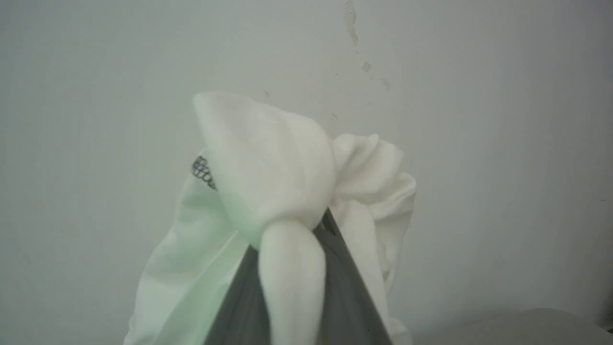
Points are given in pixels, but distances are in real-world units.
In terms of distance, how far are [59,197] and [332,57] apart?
0.514 metres

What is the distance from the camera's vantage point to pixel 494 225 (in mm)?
508

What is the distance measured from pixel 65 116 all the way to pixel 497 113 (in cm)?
77.1

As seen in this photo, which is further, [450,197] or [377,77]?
[450,197]

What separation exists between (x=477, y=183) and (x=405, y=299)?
0.292 meters

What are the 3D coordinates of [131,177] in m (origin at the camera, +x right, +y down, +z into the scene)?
(-0.287, 0.017, 0.389)

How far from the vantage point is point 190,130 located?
38.8cm

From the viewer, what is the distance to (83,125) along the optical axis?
1.193 ft

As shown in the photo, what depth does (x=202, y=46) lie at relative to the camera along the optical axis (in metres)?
0.367

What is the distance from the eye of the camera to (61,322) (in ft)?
1.367

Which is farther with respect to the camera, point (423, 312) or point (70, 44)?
point (423, 312)

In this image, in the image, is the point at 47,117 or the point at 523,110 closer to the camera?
the point at 47,117

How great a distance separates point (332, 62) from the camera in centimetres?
40.0

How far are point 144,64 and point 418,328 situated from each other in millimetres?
757

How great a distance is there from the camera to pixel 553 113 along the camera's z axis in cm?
47.8

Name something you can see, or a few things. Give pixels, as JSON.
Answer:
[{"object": "garment", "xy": [282, 168]}]

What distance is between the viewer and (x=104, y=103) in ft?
1.189

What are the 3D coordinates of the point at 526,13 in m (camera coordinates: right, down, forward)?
(0.411, -0.286, 0.408)
